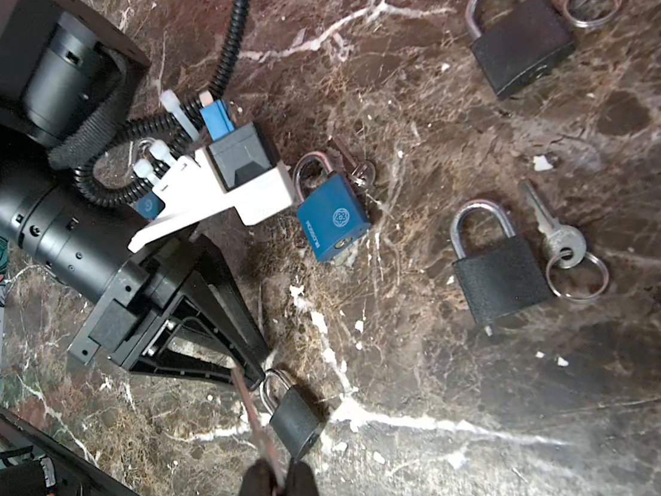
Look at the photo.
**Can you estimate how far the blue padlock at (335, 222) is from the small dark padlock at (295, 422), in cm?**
11.3 cm

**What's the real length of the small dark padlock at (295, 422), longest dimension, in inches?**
2.2 in

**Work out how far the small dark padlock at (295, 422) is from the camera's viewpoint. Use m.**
0.240 m

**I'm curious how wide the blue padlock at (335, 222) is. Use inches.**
1.4 in

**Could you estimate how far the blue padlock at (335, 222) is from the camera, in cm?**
22.8 cm

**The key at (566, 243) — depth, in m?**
0.164 m

